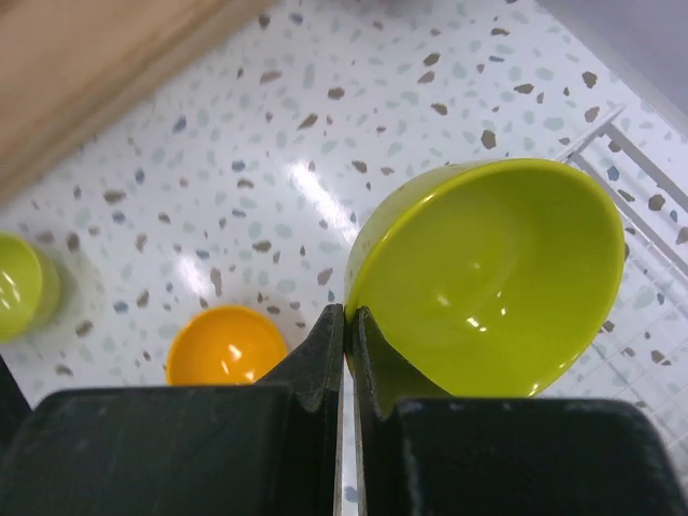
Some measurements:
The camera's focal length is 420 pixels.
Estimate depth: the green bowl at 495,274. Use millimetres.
~191 mm
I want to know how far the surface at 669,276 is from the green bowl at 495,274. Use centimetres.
~32.4 cm
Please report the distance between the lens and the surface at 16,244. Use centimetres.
~41.6 cm
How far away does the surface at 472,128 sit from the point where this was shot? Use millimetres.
~449 mm
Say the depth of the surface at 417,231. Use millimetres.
~171 mm
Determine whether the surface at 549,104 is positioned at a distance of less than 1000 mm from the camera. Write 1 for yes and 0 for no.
1
